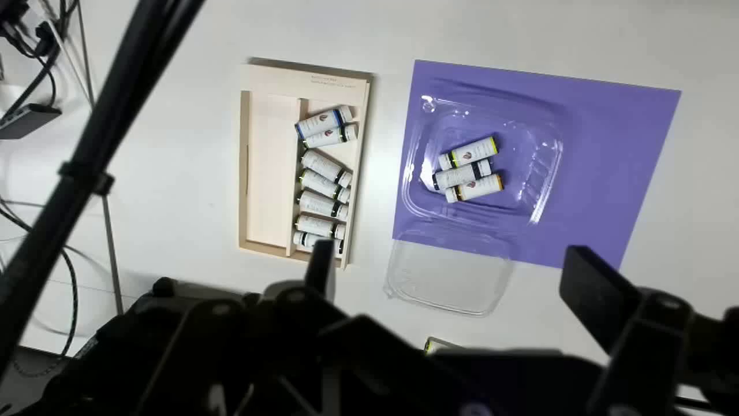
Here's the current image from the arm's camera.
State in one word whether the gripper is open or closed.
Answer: Open
What distance separates the wooden tray @ (268,173) from the camera? A rough figure will do.
Answer: 649 millimetres
What distance separates the purple mat @ (623,144) from the camera? A rough figure will do.
Answer: 552 millimetres
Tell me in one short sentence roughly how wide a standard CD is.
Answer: A standard CD is about 12 centimetres across.
How far from the camera would you say the divider @ (294,185) is? A rough figure will do.
Answer: 628 millimetres
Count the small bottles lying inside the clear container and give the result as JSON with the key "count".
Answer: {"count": 3}
what depth is point (435,75) at
A rough figure will do.
Answer: 561 millimetres
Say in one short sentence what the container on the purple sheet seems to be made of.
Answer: It seems to be made of clear plastic.
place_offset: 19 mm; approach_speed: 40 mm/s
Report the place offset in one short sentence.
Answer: The place offset is 19 mm.
